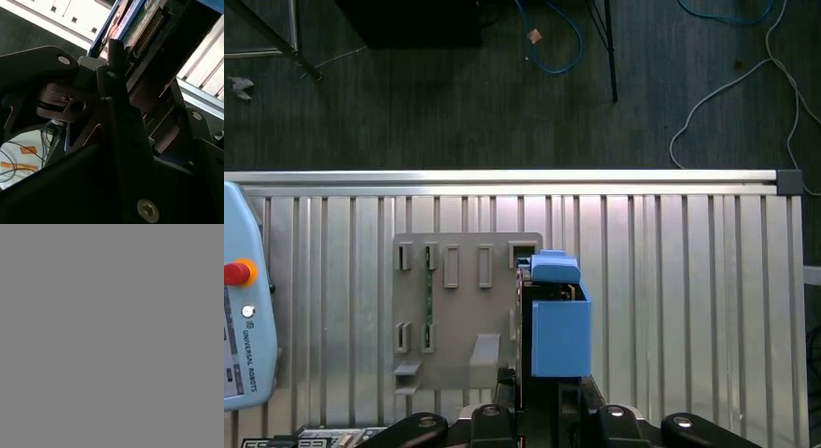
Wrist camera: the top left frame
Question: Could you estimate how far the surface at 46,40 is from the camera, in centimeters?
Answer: The estimated depth of the surface at 46,40 from the camera is 141.4 cm.

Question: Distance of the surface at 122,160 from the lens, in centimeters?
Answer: Looking through the camera, the surface at 122,160 is about 7.9 cm away.

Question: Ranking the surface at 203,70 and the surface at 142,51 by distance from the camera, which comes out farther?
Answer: Of the surface at 203,70 and the surface at 142,51, the one farther from the camera is the surface at 203,70.

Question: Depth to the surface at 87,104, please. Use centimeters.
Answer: In this image, the depth of the surface at 87,104 is roughly 11.3 cm.

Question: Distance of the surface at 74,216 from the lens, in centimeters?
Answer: The range from the camera to the surface at 74,216 is 6.7 cm.

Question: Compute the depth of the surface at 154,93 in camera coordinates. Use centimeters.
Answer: The camera is separated from the surface at 154,93 by 12.8 cm.

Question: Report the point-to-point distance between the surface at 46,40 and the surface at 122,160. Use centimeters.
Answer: Measured point to point, the surface at 46,40 and the surface at 122,160 are 142.1 cm apart.

